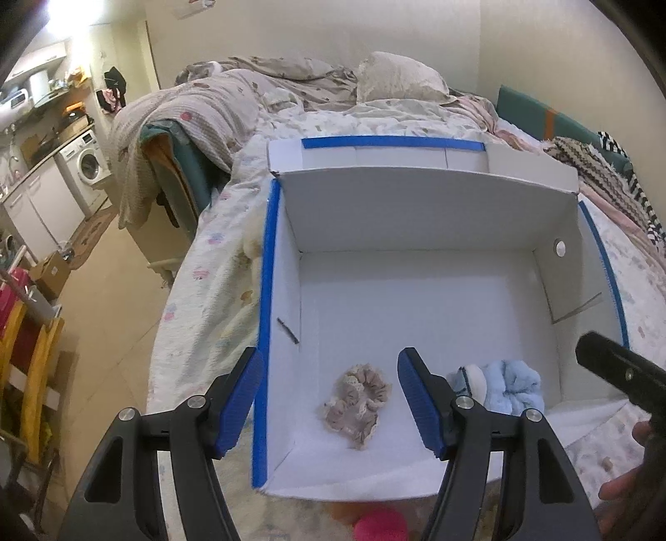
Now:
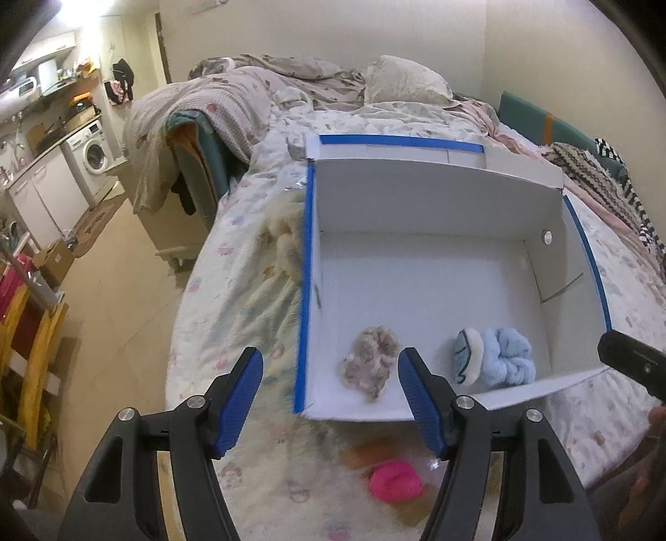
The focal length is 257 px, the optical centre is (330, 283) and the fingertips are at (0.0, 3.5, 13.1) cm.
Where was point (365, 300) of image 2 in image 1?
[350, 332]
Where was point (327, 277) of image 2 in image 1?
[307, 305]
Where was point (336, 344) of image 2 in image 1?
[317, 383]
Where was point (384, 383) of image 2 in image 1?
[370, 430]
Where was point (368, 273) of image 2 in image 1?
[354, 299]
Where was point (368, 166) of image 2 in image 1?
[348, 176]
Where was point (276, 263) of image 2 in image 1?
[253, 288]
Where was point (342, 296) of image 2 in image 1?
[324, 326]
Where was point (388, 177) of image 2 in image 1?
[374, 188]
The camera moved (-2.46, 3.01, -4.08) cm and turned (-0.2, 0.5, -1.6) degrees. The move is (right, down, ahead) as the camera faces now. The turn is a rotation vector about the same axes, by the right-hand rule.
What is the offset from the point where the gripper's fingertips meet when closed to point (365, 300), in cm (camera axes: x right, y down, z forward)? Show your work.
Match in image 1: (350, 332)
Lens distortion: small
Corrected for the turn = (350, 332) rotated by (0.2, -0.5, 1.6) degrees = (346, 332)
Shift in y = 332 − 300 = 32 px
Pixels from centre = 332 − 283 = 49 px
Depth = (focal length × move down − pixels from centre × move ahead) ÷ shift = (257 × 3.01 − 49 × (-4.08)) ÷ 32 = (773.57 − (-199.92)) ÷ 32 = 973.49 ÷ 32 = 30.4 cm
Right of the camera = (x − centre x) × depth ÷ focal length = (365 − 330) × 30.4 ÷ 257 = 4.1 cm
Down from the camera = (y − centre y) × depth ÷ focal length = (300 − 283) × 30.4 ÷ 257 = 2.0 cm
Offset = (right, down, depth) − fingertips = (4.1, 2.0, 30.4) − (0.0, 3.5, 13.1) = (4.1, -1.5, 17.3) cm
Between the fingers? no
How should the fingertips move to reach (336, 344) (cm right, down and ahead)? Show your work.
Match in image 1: (317, 383)
Lens distortion: too large to triangulate
Depth by eye ≈ 28.0 cm
Right of the camera ≈ 0.7 cm
Down from the camera ≈ 6.8 cm
Offset = (right, down, depth) − fingertips = (0.7, 6.8, 28.0) − (0.0, 3.5, 13.1) = (0.7, 3.3, 14.9) cm
Between the fingers? no
